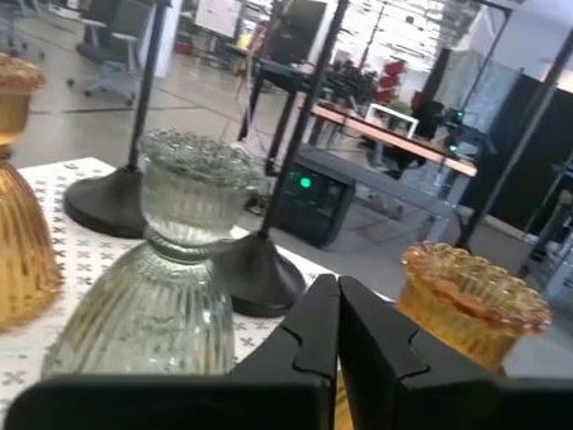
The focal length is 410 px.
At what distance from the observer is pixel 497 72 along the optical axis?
2924 mm

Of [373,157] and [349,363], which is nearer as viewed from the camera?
[349,363]

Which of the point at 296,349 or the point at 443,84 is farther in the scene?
the point at 443,84

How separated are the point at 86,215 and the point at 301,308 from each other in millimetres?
185

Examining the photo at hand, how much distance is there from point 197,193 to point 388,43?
3.84 m

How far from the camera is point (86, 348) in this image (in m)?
0.12

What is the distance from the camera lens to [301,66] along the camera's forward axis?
10.450 feet

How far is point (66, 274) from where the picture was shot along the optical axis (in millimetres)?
190

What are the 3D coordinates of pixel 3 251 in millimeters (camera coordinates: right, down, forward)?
(-104, 14, 154)

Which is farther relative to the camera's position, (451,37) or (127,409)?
(451,37)

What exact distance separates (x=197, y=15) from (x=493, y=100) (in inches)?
110.36

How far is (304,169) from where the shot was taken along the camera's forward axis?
9.044 feet

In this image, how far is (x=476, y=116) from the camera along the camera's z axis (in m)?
2.96

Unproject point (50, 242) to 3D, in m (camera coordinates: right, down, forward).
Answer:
(-0.098, 0.012, 0.174)

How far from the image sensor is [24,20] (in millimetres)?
4314

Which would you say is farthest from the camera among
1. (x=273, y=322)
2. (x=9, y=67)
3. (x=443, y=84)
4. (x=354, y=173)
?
(x=443, y=84)

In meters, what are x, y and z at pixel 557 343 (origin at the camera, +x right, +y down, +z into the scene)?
(1.507, 0.713, 2.235)

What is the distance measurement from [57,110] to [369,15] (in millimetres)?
2688

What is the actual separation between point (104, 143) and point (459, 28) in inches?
114.41

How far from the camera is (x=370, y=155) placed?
380.0 cm

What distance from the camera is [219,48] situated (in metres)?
4.08

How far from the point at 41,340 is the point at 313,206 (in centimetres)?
261.9

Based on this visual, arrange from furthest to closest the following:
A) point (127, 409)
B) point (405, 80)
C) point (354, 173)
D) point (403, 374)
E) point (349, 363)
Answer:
point (405, 80) → point (354, 173) → point (349, 363) → point (403, 374) → point (127, 409)
